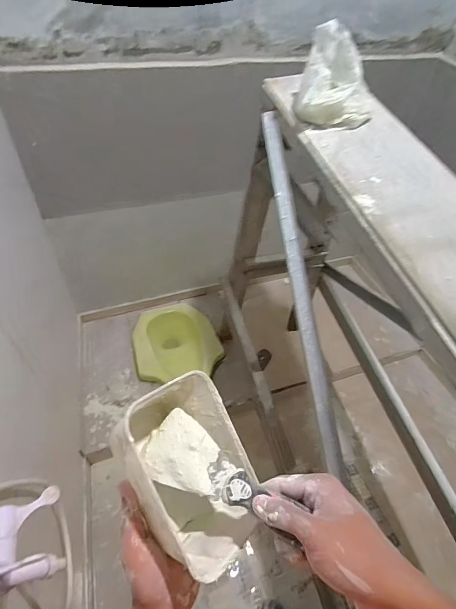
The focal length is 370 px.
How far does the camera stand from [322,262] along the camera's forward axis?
1327 mm

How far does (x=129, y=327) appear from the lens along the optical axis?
5.374 ft

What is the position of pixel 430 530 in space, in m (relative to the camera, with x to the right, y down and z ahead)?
(0.679, 0.757, 1.236)

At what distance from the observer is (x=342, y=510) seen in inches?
12.08

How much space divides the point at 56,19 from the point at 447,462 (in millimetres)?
1955

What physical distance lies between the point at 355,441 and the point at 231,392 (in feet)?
1.721

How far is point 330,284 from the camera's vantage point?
1355mm

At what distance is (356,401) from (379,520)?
17.44 inches

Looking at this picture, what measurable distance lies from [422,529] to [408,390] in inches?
21.01

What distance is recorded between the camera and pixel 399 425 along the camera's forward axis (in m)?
1.091

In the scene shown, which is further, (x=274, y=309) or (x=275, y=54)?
(x=274, y=309)

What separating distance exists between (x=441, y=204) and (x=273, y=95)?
42.8 cm

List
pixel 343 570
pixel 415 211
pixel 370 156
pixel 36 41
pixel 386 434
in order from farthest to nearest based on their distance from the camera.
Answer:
pixel 386 434, pixel 36 41, pixel 370 156, pixel 415 211, pixel 343 570

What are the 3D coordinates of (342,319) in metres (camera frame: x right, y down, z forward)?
(0.403, 0.051, 1.305)

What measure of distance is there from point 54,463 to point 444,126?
1866 mm

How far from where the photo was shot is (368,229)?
0.573 meters

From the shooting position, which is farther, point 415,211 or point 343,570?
point 415,211

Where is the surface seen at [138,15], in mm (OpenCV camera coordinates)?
(-248, -799, 1020)

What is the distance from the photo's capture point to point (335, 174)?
636 mm

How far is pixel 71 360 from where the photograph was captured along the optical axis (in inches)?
54.92

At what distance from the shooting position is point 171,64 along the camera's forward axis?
3.735 ft

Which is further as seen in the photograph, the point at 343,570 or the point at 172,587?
the point at 172,587

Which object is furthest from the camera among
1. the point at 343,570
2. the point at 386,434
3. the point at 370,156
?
the point at 386,434
